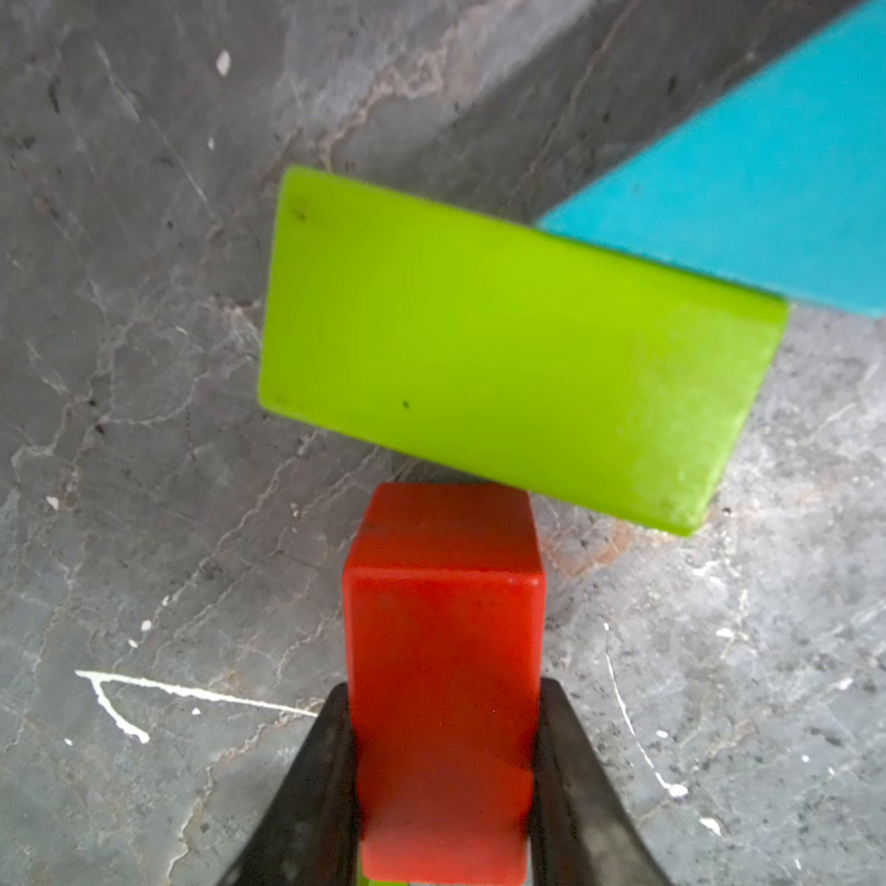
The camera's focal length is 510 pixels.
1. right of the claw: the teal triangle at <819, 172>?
Yes
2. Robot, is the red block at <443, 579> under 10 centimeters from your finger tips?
Yes
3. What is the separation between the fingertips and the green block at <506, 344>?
~71 millimeters
